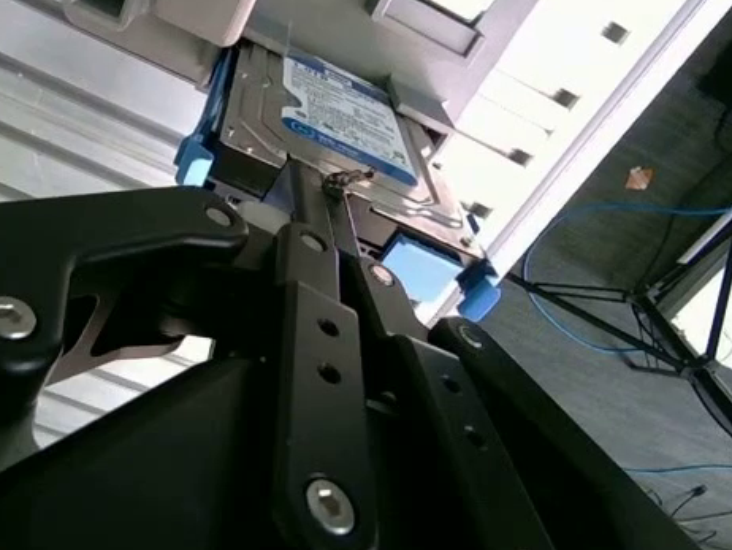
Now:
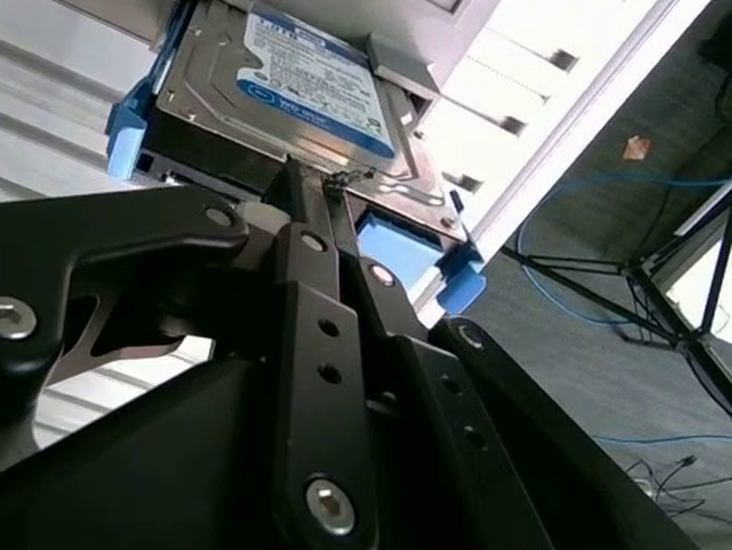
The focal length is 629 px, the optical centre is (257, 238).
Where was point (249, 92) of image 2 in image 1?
[293, 128]
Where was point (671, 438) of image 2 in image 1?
[680, 467]
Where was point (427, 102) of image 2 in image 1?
[442, 136]
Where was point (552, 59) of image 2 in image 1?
[555, 97]
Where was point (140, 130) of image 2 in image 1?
[208, 161]
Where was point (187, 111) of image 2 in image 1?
[246, 145]
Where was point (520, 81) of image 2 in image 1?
[526, 117]
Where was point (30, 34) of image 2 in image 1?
[82, 72]
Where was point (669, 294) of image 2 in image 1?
[674, 321]
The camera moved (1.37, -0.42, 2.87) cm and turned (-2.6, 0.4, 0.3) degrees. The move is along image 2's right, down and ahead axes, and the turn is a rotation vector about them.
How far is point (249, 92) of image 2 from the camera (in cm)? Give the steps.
Match in image 1: (293, 128)
Lens distortion: small
With the camera's turn undone = (293, 128) rotated by (2.6, -0.4, -0.3) degrees = (288, 98)
Shift in x = 288 - 249 = 39 px
Pixels from centre = 288 - 257 = 31 px
Depth = (focal length * move right - pixels from centre * move ahead) / shift = (629 * 1.37 - 31 * 2.87) / 39 = (861.73 - 88.97) / 39 = 772.76 / 39 = 19.8 cm
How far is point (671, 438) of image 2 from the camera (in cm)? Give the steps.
Match in image 1: (680, 467)
Lens distortion: small
With the camera's turn undone = (680, 467) rotated by (2.6, -0.4, -0.3) degrees = (668, 432)
Shift in y = 432 - 438 = -6 px, too small to triangulate
Depth by eye ≈ 171.5 cm
